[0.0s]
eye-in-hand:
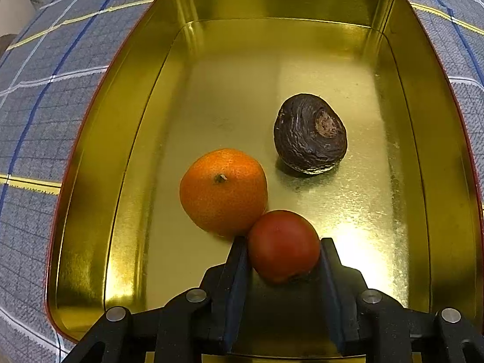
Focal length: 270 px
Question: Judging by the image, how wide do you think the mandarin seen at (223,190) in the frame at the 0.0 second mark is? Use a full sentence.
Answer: The mandarin seen at (223,190) in the frame at the 0.0 second mark is approximately 0.038 m in width.

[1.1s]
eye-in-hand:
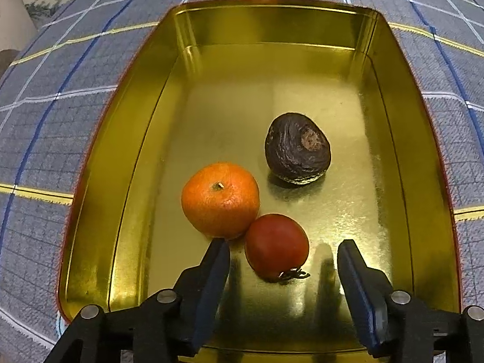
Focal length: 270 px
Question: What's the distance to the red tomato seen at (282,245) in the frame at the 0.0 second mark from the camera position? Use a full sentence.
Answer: The estimated depth of the red tomato seen at (282,245) in the frame at the 0.0 second mark from the camera is 0.101 m.

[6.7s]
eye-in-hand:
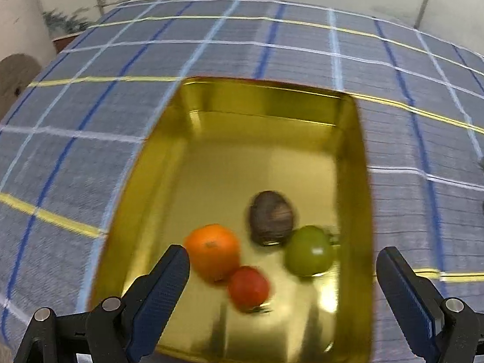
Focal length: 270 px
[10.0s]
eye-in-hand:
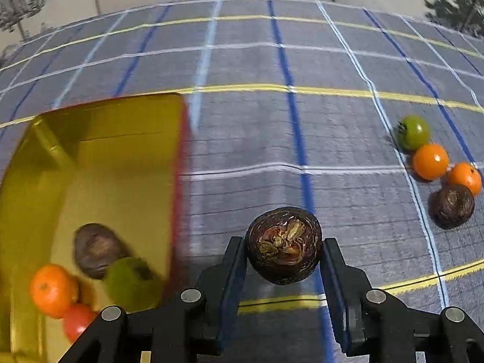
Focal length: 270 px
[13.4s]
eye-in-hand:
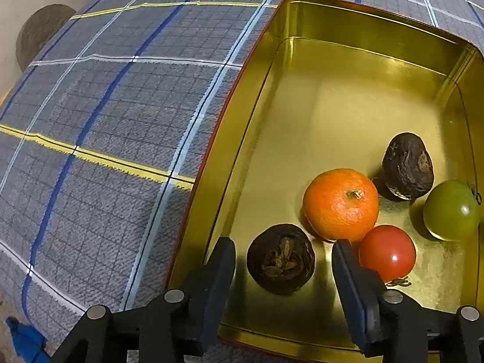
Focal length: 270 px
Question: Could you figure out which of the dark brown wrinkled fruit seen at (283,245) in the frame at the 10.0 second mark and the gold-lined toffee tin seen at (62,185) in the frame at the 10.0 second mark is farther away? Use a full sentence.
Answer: Given the dark brown wrinkled fruit seen at (283,245) in the frame at the 10.0 second mark and the gold-lined toffee tin seen at (62,185) in the frame at the 10.0 second mark, the farther one from the lens is the gold-lined toffee tin.

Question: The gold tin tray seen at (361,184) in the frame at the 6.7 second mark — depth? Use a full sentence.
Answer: From where the picture was taken, the gold tin tray seen at (361,184) in the frame at the 6.7 second mark is about 0.207 m away.

